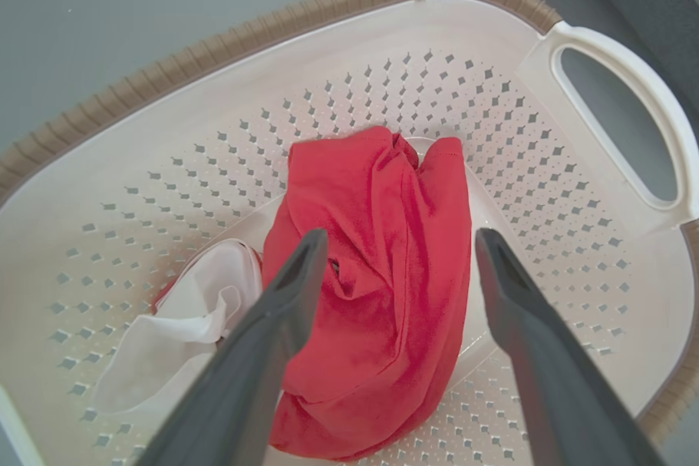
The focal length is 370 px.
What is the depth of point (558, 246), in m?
0.252
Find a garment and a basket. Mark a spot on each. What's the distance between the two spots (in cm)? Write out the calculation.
Garment: at (367, 375), depth ≈ 20.7 cm
Basket: at (418, 52), depth ≈ 22.5 cm
Gap across the image ≈ 19.2 cm
Depth gap = 22.5 − 20.7 = 1.8 cm
Distance = √(gap across the image² + depth gap²) = √(19.2² + 1.8²) = 19.3 cm
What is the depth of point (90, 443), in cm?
14.8
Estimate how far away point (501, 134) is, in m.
0.254
